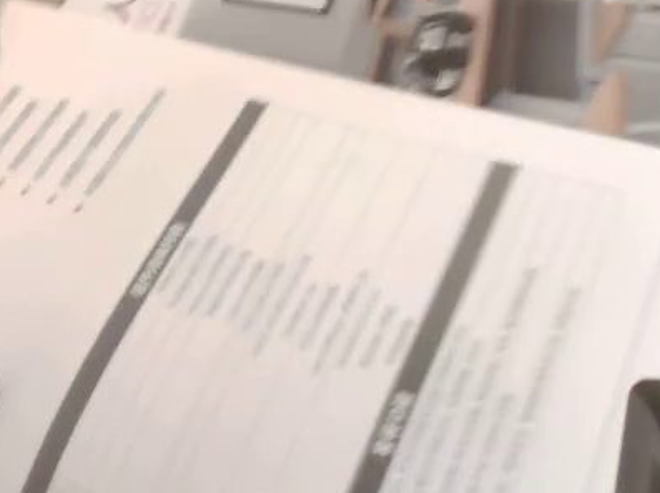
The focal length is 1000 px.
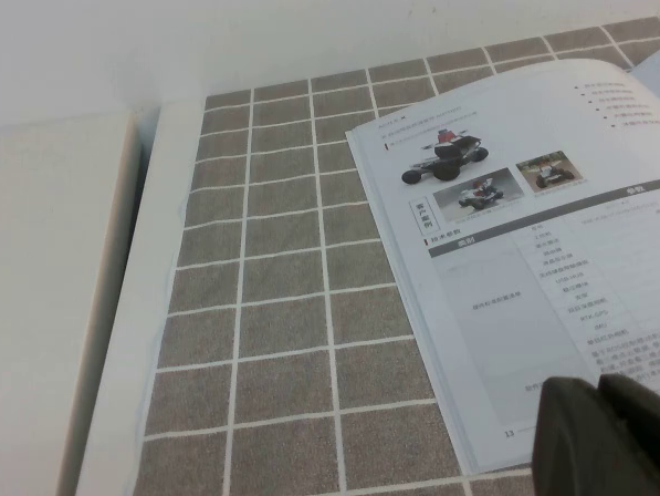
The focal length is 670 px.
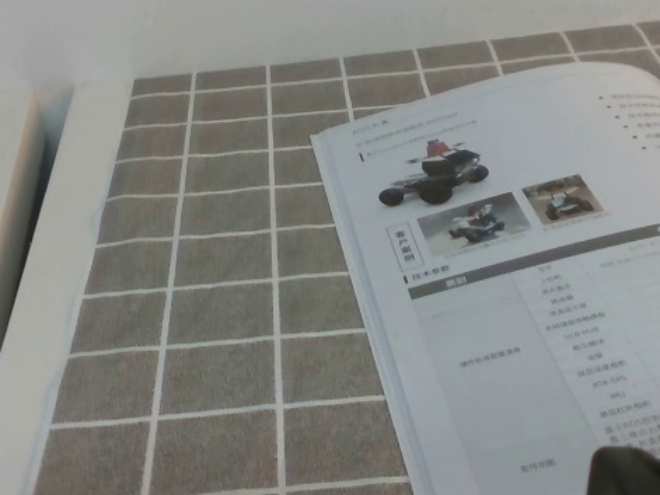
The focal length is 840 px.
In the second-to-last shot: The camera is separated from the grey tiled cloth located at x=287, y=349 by 35.0 cm.
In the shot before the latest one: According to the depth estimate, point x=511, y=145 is 43.9 cm from the camera.
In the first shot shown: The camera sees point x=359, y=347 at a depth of 31.0 cm.
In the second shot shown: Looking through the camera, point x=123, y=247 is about 44.8 cm away.
